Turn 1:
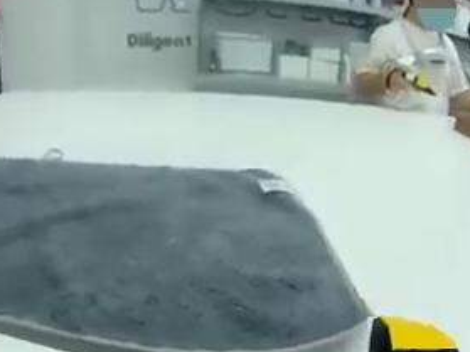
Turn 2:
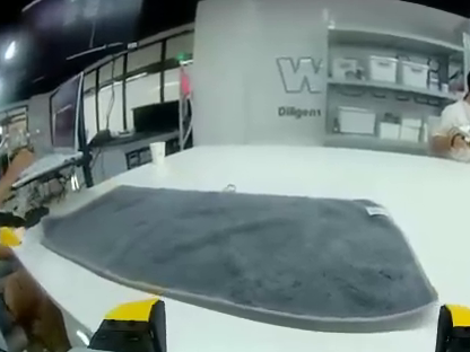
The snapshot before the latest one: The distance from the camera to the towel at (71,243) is 30.2 centimeters.
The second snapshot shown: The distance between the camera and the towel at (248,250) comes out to 32.7 centimeters.
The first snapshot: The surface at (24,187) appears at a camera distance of 39.5 centimeters.
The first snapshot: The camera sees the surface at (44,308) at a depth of 21.7 centimeters.
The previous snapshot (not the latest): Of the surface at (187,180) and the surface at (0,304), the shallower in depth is the surface at (0,304).
